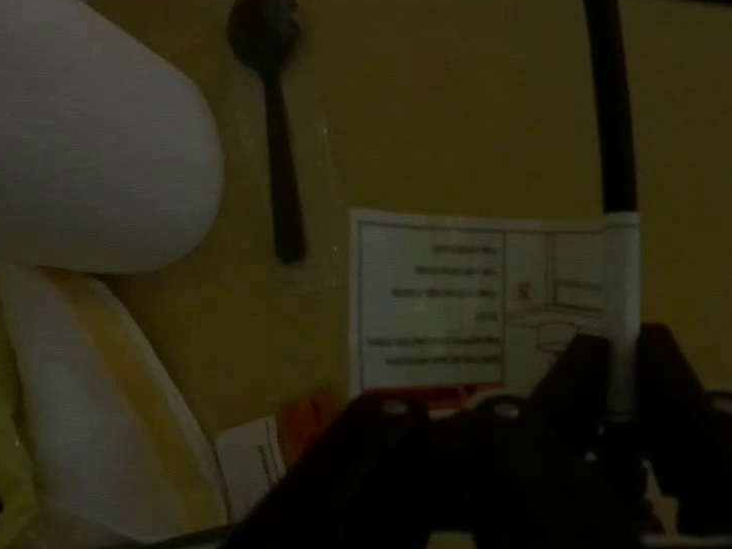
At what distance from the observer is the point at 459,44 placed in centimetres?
35.8

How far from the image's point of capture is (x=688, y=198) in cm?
32.2

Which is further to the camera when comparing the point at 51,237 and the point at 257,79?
the point at 257,79

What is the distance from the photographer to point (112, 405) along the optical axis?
1.181ft

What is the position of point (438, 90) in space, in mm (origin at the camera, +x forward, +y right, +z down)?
(358, 35, -88)

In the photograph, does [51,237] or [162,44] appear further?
[162,44]

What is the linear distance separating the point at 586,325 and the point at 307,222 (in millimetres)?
223

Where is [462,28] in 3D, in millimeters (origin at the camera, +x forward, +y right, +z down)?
(358, 47, -117)

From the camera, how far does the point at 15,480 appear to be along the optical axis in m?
0.340

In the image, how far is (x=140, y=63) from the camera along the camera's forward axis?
1.081 ft

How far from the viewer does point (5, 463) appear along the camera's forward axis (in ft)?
1.120

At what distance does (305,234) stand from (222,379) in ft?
0.262

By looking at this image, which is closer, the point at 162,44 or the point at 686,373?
the point at 686,373

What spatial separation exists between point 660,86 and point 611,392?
0.226 meters

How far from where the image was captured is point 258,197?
37.7cm

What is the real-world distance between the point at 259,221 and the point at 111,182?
8.1cm

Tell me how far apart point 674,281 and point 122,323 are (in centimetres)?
26.0

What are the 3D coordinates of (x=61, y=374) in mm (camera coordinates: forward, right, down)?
(356, -134, 45)

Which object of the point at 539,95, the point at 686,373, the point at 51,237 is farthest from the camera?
the point at 539,95

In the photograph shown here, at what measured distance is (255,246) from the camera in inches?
14.75

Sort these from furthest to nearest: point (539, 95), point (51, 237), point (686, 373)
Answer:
point (539, 95)
point (51, 237)
point (686, 373)

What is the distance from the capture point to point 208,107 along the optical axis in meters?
0.385

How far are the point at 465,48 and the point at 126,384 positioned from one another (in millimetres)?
224
